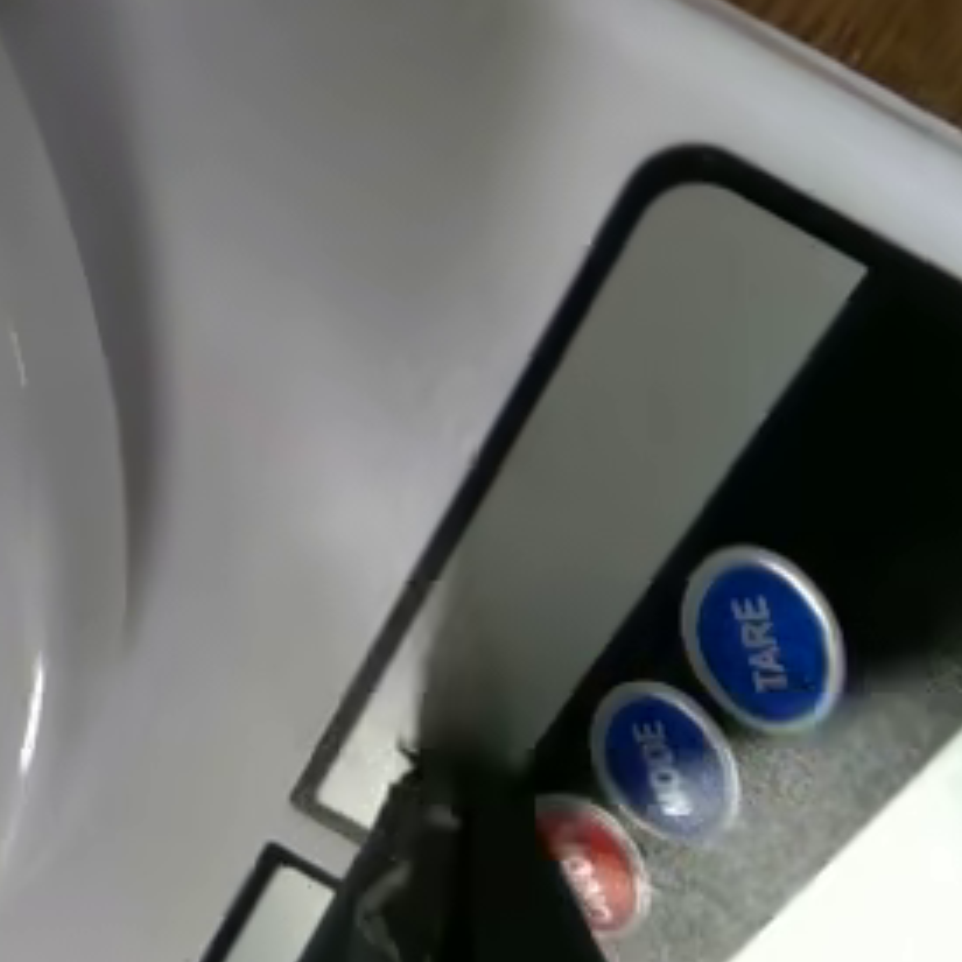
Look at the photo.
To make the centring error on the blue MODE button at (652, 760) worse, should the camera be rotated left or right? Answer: left
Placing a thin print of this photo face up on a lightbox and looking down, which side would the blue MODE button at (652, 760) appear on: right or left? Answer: right
